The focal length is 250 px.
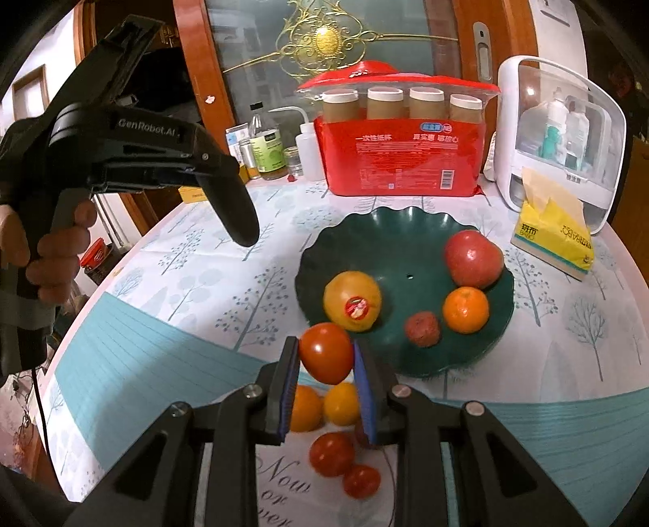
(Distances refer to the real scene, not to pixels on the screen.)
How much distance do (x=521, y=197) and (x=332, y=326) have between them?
417 millimetres

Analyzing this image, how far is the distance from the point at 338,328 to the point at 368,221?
245 millimetres

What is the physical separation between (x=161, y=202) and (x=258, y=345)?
4.506ft

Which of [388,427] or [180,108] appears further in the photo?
[180,108]

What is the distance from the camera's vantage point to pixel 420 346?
202 millimetres

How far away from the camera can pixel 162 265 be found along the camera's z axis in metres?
0.391

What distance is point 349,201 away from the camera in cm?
42.6

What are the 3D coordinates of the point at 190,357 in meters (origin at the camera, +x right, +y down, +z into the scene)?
(-0.155, 0.090, 0.244)

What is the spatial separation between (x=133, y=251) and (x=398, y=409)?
0.637 metres

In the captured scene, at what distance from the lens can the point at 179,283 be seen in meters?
0.341

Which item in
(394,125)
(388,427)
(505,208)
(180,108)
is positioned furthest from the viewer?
(180,108)

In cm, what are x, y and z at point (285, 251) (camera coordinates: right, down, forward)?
(-5.6, -3.8, 34.8)

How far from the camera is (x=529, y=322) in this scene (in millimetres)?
200

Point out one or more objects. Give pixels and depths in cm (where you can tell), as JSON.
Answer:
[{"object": "red tomato", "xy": [327, 353], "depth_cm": 11.0}, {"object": "yellow tissue pack", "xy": [554, 239]}, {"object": "round white placemat", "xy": [284, 487], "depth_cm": 14.3}, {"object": "white container", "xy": [560, 133]}, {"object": "green plate", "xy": [390, 231], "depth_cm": 32.7}, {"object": "sticker", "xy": [352, 300], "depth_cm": 20.6}]

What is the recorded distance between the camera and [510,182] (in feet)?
1.017

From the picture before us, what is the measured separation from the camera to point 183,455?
0.151ft

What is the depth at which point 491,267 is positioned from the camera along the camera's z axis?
198mm

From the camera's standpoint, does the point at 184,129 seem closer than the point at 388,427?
No
